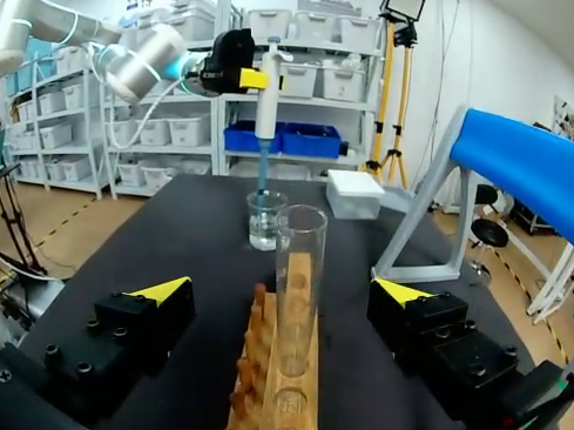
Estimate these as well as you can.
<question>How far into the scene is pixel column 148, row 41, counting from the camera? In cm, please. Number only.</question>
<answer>33.3</answer>
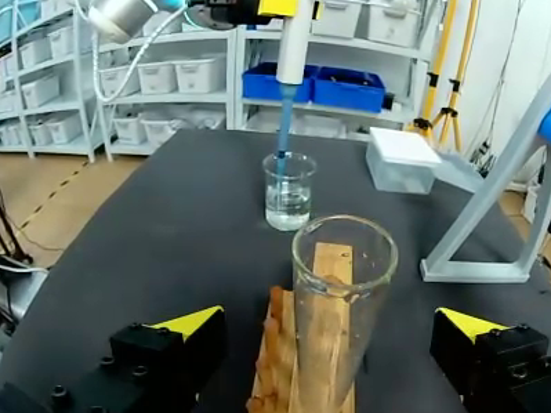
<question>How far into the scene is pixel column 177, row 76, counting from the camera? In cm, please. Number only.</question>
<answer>173.8</answer>
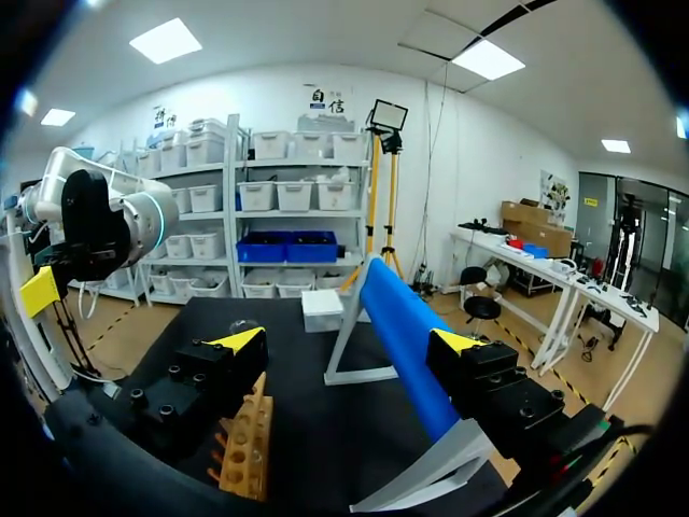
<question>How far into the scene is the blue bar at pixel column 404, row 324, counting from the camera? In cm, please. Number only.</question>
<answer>20.4</answer>
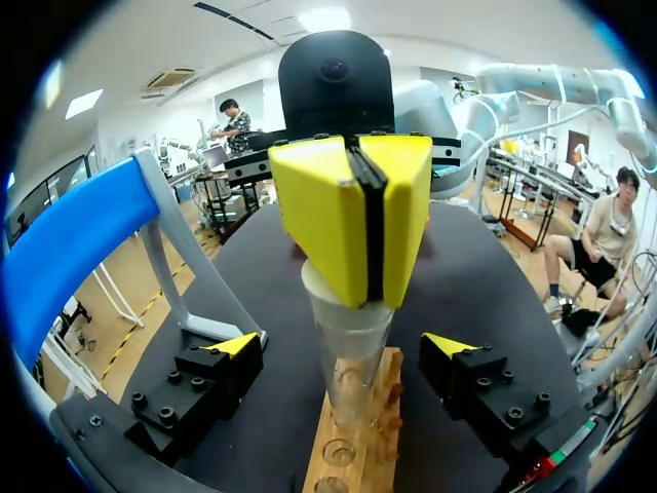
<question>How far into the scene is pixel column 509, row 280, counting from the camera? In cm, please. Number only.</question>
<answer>32.7</answer>
